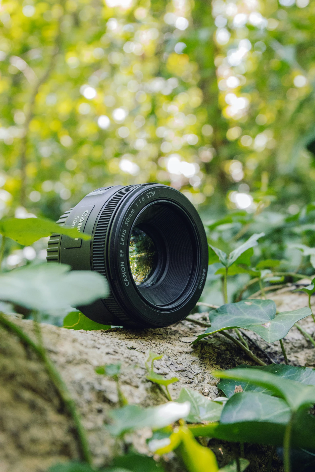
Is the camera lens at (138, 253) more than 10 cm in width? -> Nope
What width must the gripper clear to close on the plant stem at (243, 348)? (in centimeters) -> ~0.2 cm
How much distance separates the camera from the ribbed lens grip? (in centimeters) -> ~18.4 cm
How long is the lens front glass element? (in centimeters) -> ~3.0 cm
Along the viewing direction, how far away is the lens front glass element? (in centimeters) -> ~22.0 cm
